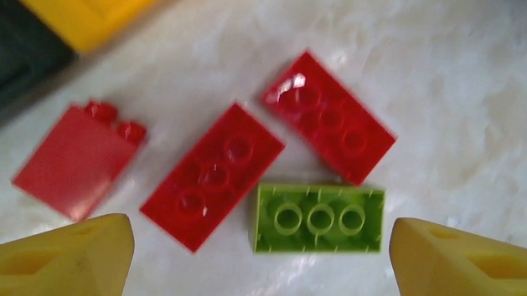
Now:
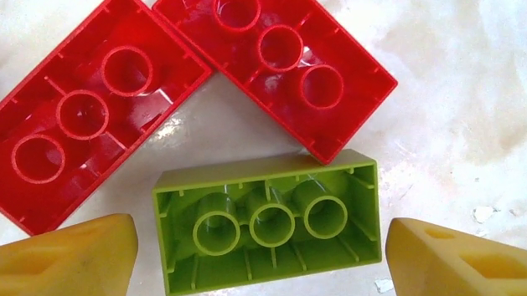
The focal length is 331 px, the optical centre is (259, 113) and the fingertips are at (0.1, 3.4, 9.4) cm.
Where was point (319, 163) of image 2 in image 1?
[352, 186]
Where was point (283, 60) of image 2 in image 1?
[332, 126]
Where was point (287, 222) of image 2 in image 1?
[328, 219]
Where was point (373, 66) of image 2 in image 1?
[382, 130]
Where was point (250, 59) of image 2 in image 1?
[314, 124]
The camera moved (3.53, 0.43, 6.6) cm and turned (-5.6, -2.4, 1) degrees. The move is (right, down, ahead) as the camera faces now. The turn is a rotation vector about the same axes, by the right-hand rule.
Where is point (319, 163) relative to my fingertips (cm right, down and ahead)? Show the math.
Match in image 1: (352, 186)
Lens distortion: small
Corrected for the turn = (352, 186) rotated by (5.6, 2.4, -1) degrees = (366, 152)
Parallax in x = 366 - 319 = 47 px
Pixels from centre = 366 - 259 = 107 px
Depth = (focal length * move right - pixels from centre * move ahead) / parallax = (331 * 3.53 - 107 * 6.6) / 47 = (1168.43 - 706.2) / 47 = 462.23 / 47 = 9.8 cm
Right of the camera = (x - centre x) * depth / focal length = (319 - 259) * 9.8 / 331 = 1.8 cm
Down from the camera = (y - centre y) * depth / focal length = (163 - 113) * 9.8 / 331 = 1.5 cm
Offset = (right, down, depth) - fingertips = (1.8, 1.5, 9.8) - (0.1, 3.4, 9.4) = (1.7, -1.9, 0.4) cm
Would the fingertips close on that exact spot? maybe
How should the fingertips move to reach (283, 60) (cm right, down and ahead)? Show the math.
Match in image 1: (332, 126)
Lens distortion: small
Corrected for the turn = (332, 126) rotated by (5.6, 2.4, -1) degrees = (347, 92)
Parallax in x = 347 - 283 = 64 px
Pixels from centre = 347 - 259 = 88 px
Depth = (focal length * move right - pixels from centre * move ahead) / parallax = (331 * 3.53 - 88 * 6.6) / 64 = (1168.43 - 580.8) / 64 = 587.63 / 64 = 9.2 cm
Right of the camera = (x - centre x) * depth / focal length = (283 - 259) * 9.2 / 331 = 0.7 cm
Down from the camera = (y - centre y) * depth / focal length = (60 - 113) * 9.2 / 331 = -1.5 cm
Offset = (right, down, depth) - fingertips = (0.7, -1.5, 9.2) - (0.1, 3.4, 9.4) = (0.6, -4.9, -0.2) cm
Would the fingertips close on that exact spot? no
